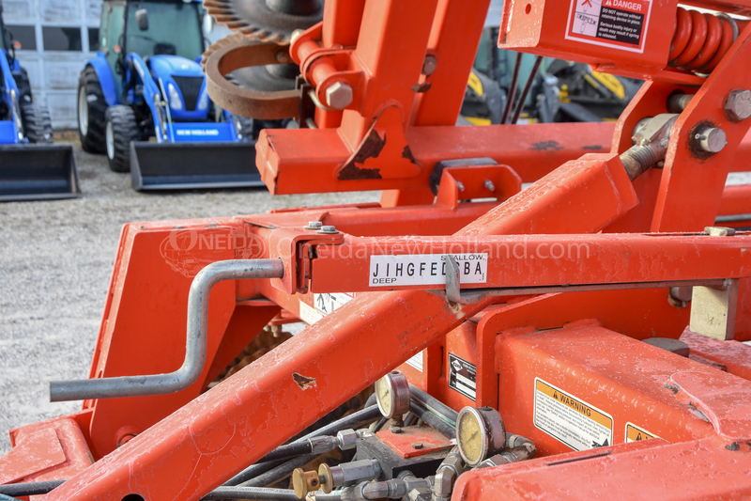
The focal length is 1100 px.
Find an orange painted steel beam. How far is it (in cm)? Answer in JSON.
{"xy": [314, 369], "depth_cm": 157.6}
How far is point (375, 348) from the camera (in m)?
1.60
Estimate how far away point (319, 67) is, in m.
2.27
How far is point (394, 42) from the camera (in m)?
2.21
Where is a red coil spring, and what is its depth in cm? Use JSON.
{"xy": [701, 40], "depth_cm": 183.1}
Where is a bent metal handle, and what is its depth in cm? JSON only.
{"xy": [191, 340], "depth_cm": 146.4}
